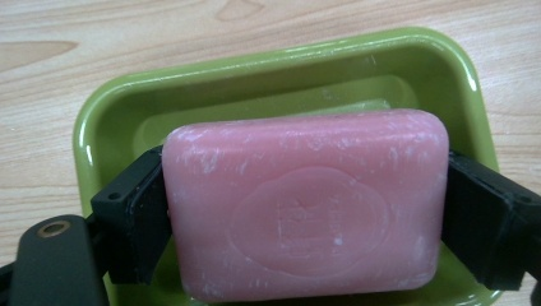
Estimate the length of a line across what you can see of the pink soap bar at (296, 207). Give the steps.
True span ≈ 7.2 cm
Opposite edges: (170, 216), (443, 197)
Span in pixels = √((443 - 170)² + (216 - 197)²) = 274 px
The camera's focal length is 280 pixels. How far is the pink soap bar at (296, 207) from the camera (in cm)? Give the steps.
Distance = focal length × true span / span in pixels = 280 × 7.2 / 274 = 7.4 cm
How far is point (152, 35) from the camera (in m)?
0.124
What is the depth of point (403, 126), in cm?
6.7
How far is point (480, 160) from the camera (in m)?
0.082
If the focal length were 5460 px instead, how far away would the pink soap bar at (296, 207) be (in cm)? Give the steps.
Distance = focal length × true span / span in pixels = 5460 × 7.2 / 274 = 143.5 cm
